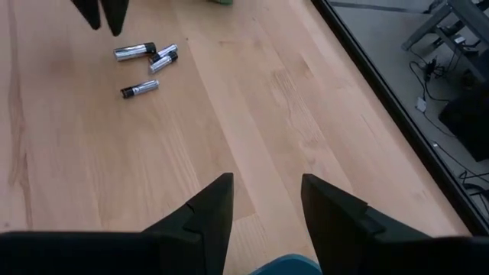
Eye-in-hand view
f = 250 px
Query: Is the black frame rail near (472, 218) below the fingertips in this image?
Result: Yes
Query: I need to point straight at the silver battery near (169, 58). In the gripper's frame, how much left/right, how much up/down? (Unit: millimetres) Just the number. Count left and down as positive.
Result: (110, -42)
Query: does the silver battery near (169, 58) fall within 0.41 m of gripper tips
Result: Yes
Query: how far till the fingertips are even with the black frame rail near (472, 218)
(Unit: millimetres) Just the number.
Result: 193
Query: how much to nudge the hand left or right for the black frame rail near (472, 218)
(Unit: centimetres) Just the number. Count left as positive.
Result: -31.1
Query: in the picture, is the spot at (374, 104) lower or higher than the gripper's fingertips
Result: Higher
